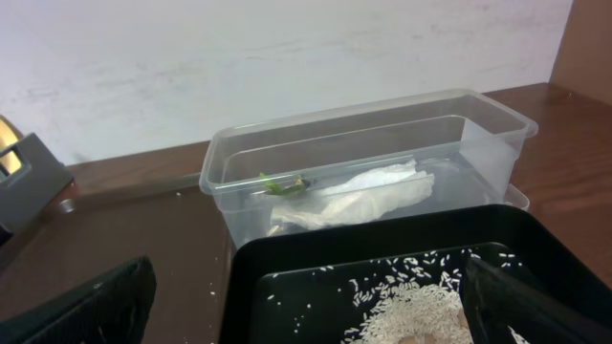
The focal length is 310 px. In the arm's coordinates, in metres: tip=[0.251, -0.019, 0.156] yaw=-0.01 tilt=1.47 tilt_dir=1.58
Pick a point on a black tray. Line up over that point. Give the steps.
Black tray: pixel (498, 228)
Spot straight below the gripper: below the image
Gap right in the image ≈ 0.161 m
Gap up in the image ≈ 0.164 m
Image right, in the arm's axes = (cos(yaw), sin(yaw)) = (cos(-0.01), sin(-0.01)) = (1.000, -0.010)
Image up, in the arm's axes = (-sin(yaw), cos(yaw)) = (0.010, 1.000)
Move = gap right × image right + gap up × image up = 0.161 × (1.000, -0.010) + 0.164 × (0.010, 1.000) = (0.163, 0.162) m
Goal = tip + move = (0.251, -0.019) + (0.163, 0.162) = (0.414, 0.143) m
Length of the move = √(0.163² + 0.162²) = 0.230 m
Lined up before the move (within 0.02 m)? 0.230 ≥ 0.02, so no
